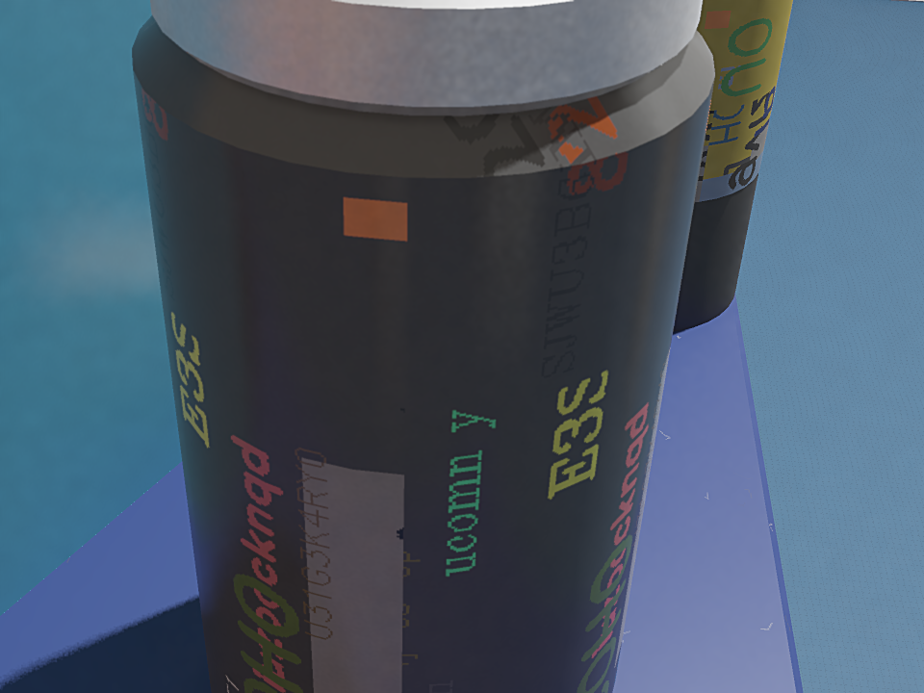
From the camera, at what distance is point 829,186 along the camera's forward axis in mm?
2090

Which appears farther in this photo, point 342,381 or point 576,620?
point 576,620

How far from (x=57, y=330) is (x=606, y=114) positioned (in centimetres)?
13.4

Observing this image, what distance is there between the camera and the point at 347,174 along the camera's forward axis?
0.14m

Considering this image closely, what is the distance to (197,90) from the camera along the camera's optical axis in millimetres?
145

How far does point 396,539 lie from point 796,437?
4.732 ft

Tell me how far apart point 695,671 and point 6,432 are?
139mm

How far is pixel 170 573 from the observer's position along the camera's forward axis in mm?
258

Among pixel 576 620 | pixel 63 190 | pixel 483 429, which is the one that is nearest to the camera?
pixel 483 429

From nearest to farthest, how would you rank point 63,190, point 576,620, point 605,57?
point 605,57, point 576,620, point 63,190

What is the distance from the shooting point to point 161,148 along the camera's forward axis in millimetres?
153

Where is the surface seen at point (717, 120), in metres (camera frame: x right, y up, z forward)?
(0.062, 0.055, 0.301)

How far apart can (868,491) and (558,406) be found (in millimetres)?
1397

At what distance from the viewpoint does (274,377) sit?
0.516ft

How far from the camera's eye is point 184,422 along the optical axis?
182 mm

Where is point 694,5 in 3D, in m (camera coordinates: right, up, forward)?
(0.028, 0.041, 0.149)

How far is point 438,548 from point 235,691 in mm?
59

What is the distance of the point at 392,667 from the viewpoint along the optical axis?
183mm

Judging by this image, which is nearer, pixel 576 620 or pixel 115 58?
pixel 576 620

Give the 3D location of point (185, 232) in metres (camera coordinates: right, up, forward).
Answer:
(-0.035, 0.014, 0.155)

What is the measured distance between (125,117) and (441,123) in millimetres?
115

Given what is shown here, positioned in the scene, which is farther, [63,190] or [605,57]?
[63,190]

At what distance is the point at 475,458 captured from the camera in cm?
16.1
